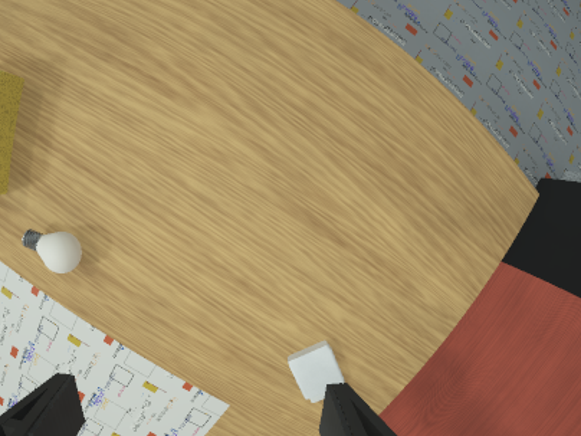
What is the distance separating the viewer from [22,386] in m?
0.228

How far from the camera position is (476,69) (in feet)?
3.890

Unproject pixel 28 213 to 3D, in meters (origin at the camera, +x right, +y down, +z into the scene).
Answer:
(-0.193, -0.010, 0.214)

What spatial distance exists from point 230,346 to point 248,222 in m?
0.093

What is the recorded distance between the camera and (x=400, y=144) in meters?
0.243

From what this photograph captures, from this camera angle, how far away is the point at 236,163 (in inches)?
9.08

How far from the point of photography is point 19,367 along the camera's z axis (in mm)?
225

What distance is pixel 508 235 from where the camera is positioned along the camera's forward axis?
0.265 metres

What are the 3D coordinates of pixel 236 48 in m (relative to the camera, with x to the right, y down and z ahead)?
(-0.032, -0.116, 0.221)

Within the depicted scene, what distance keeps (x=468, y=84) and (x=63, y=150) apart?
4.492 feet

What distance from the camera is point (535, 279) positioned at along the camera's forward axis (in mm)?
479

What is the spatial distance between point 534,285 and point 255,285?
1.586ft

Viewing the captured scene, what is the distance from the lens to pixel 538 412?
1.093 feet

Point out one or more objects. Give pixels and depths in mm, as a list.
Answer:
- plug (315, 370): 248 mm
- bulb (55, 249): 194 mm
